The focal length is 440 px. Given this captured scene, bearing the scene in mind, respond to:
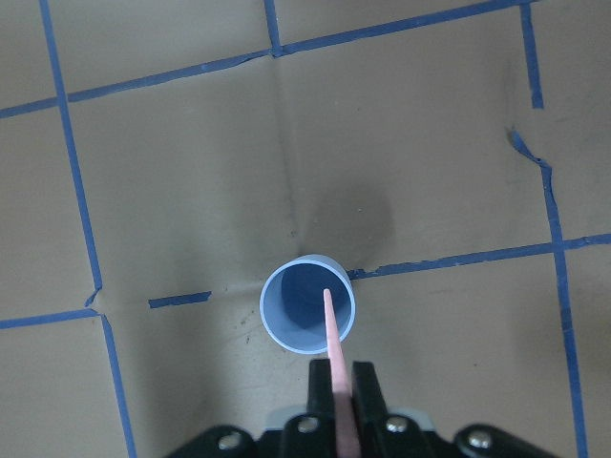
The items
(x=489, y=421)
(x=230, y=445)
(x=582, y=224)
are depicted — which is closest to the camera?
(x=230, y=445)

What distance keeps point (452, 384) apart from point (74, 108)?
50.1 centimetres

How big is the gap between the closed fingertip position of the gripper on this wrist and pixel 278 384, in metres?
0.342

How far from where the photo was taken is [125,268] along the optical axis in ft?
1.618

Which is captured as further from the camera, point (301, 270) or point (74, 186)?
point (74, 186)

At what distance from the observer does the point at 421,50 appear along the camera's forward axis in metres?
0.432

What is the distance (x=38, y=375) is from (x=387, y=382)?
406 millimetres

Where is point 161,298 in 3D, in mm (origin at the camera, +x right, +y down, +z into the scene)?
(-166, 80, 490)

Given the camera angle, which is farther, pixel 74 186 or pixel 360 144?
pixel 74 186

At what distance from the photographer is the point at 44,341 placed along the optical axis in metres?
0.514

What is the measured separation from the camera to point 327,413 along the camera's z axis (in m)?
0.121

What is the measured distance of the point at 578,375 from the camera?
1.433 feet

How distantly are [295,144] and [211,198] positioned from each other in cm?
10.7

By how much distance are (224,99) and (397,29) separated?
0.188 metres

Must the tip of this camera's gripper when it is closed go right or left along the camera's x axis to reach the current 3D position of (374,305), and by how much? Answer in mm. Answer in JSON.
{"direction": "right", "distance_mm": 55}

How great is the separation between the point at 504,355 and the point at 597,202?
174 mm

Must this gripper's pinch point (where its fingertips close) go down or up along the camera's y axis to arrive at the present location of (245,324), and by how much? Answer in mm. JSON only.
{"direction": "down", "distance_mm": 47}

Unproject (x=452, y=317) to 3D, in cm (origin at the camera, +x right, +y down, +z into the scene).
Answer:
(14.4, 9.3, 44.9)

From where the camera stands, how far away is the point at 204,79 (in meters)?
0.463

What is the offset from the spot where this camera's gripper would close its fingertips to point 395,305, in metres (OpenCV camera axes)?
(0.077, 0.022, 0.296)

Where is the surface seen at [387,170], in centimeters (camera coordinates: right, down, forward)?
(7.7, -5.6, 44.6)

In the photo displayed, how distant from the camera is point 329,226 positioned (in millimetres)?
458

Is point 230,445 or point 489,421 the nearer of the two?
point 230,445

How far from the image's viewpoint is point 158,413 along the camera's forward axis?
19.77 inches

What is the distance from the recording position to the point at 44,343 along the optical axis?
0.515 m

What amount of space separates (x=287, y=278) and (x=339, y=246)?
6.3 centimetres

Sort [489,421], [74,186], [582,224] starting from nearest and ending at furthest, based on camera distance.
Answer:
[582,224]
[489,421]
[74,186]
